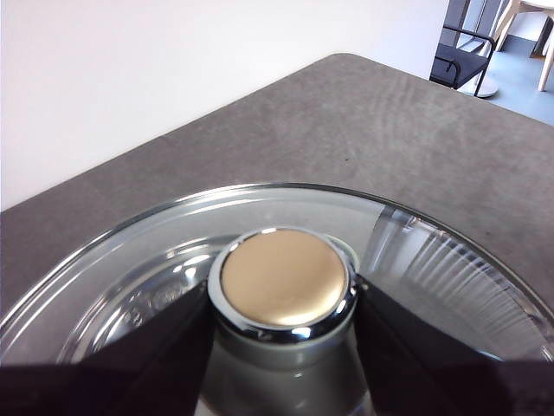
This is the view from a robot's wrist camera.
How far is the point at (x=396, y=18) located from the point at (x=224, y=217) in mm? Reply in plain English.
That's roughly 1178 mm.
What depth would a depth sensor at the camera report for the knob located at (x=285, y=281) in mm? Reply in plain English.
About 106 mm from the camera.
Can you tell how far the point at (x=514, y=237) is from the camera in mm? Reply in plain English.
Depth: 554 mm.
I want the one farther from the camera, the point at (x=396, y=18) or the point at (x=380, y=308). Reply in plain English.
The point at (x=396, y=18) lies farther out.
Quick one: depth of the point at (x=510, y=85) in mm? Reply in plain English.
Depth: 2594 mm.
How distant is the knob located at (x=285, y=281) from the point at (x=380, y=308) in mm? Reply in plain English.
Best guess: 26 mm.
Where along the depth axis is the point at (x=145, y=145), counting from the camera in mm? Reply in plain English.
Close to 705 mm.
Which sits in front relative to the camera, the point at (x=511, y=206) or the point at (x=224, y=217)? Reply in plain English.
Closer: the point at (x=224, y=217)
